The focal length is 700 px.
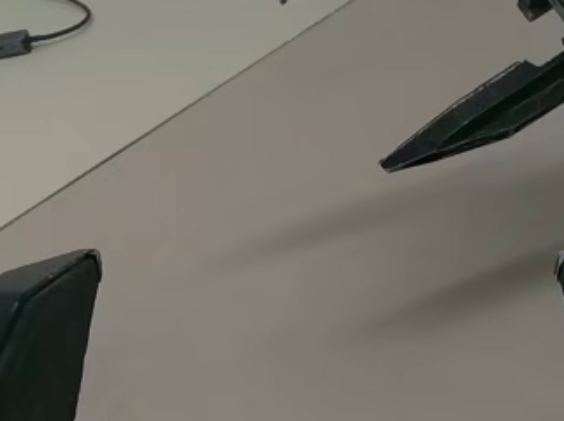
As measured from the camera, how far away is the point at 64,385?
0.274 feet

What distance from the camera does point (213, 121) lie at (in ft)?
1.47

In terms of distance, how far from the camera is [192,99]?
0.47 metres

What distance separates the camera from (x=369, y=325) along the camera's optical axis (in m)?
0.28

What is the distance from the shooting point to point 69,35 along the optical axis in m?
0.61

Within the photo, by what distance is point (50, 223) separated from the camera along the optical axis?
0.37 metres

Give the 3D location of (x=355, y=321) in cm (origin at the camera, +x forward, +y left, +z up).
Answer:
(28.4, -3.0, -4.6)

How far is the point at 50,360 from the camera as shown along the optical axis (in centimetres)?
7.9

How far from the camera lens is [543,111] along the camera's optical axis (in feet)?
0.72

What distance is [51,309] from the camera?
81 millimetres
